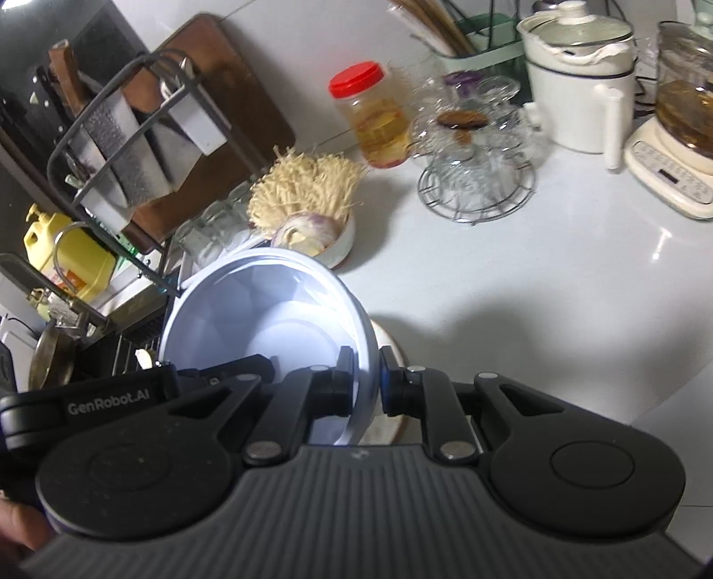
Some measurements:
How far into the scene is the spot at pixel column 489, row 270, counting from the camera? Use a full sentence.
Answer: The camera is separated from the spot at pixel column 489, row 270 by 0.352m.
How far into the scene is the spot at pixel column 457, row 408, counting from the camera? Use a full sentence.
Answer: The camera is separated from the spot at pixel column 457, row 408 by 0.071m.
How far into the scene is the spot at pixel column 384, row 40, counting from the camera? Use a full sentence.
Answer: The camera is separated from the spot at pixel column 384, row 40 by 0.456m.
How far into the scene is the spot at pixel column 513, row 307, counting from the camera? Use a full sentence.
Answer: The camera is separated from the spot at pixel column 513, row 307 by 0.316m.
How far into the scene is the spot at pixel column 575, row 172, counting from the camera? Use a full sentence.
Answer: The camera is separated from the spot at pixel column 575, row 172 by 0.372m.
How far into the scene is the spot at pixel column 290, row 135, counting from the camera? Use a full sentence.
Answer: The camera is separated from the spot at pixel column 290, row 135 by 0.503m.
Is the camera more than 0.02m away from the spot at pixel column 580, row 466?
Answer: Yes.
